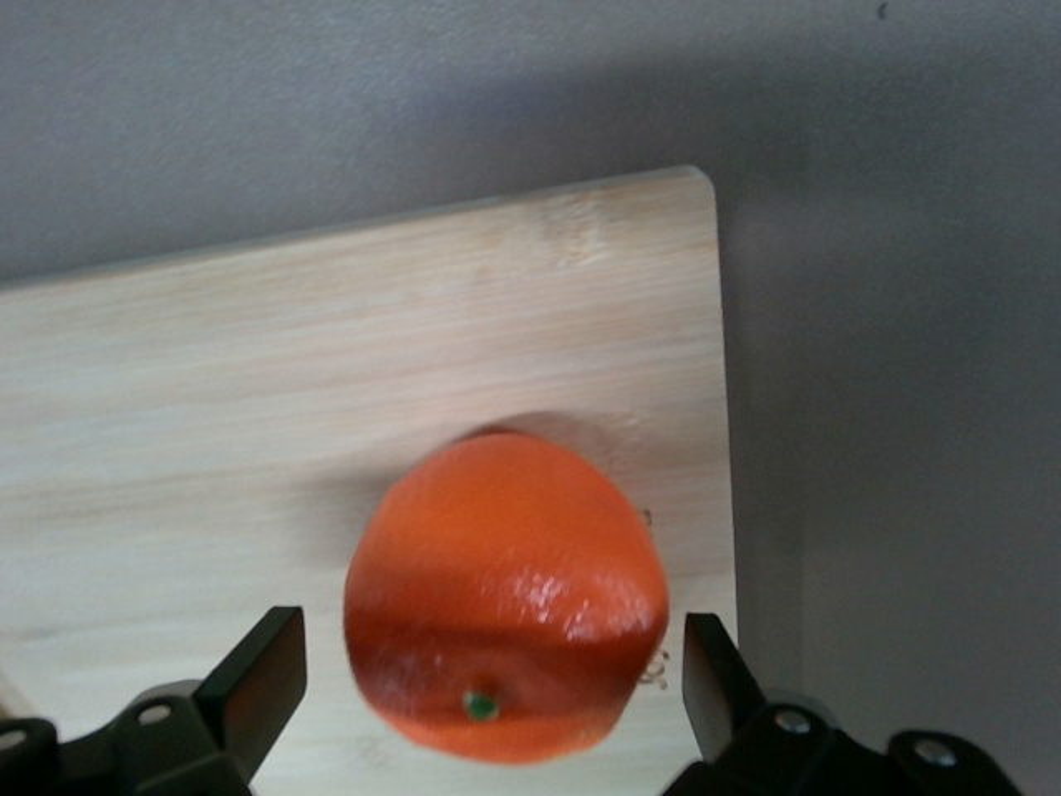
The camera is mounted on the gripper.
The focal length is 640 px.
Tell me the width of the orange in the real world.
2.6 in
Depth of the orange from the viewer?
4.8 in
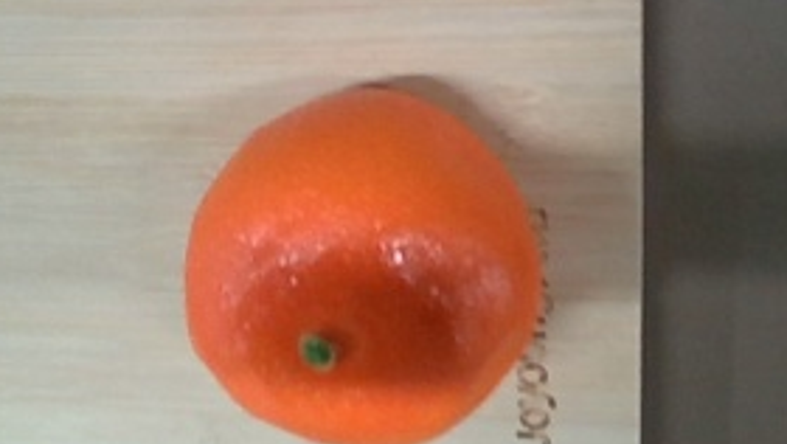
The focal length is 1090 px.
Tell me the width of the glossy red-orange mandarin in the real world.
2.9 in
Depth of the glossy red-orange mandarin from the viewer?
8.1 in
